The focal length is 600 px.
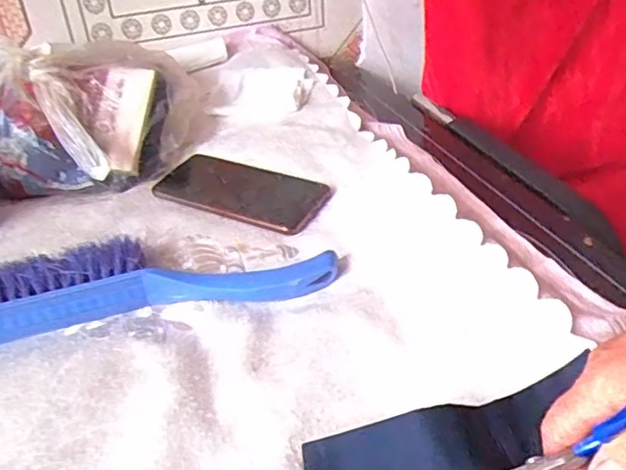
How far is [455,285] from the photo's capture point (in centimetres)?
45.0

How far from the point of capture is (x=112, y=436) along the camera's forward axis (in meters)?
0.361

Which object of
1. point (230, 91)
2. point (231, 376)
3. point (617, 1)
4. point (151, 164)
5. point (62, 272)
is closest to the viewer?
point (231, 376)

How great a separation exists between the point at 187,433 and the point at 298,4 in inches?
27.37

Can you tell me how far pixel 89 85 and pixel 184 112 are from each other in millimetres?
105

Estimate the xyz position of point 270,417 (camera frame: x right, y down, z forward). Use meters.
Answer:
(-0.025, 0.109, 0.360)

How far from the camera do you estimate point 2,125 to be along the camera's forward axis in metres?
0.593

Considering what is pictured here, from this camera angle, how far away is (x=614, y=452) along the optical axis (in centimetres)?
24.9

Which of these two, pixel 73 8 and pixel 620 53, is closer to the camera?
pixel 73 8

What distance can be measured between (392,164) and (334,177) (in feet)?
0.192

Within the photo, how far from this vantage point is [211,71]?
2.621 feet

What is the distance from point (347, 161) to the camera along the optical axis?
621mm

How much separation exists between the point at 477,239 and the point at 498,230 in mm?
69

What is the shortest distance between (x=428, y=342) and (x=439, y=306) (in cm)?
3.8

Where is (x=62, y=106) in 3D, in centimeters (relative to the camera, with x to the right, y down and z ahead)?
(-24.9, -12.8, 60.2)

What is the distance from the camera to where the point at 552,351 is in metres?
0.377

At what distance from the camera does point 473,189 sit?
61.4 cm

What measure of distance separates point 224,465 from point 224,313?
141mm

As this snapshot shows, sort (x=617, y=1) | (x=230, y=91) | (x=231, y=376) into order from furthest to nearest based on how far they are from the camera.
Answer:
(x=617, y=1)
(x=230, y=91)
(x=231, y=376)

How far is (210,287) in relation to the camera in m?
0.460

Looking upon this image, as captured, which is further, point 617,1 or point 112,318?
point 617,1

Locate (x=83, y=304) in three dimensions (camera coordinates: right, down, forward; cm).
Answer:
(-17.2, 5.2, 45.4)

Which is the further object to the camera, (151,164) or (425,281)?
(151,164)
